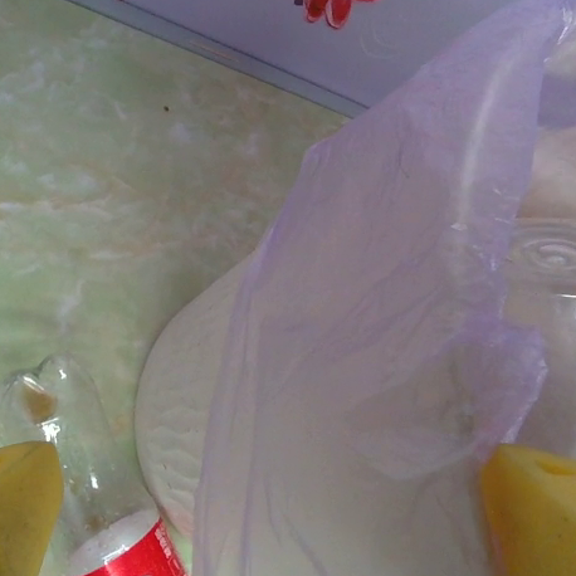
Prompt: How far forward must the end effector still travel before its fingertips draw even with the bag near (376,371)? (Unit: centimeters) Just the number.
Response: 1.1

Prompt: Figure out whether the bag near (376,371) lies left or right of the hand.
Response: right

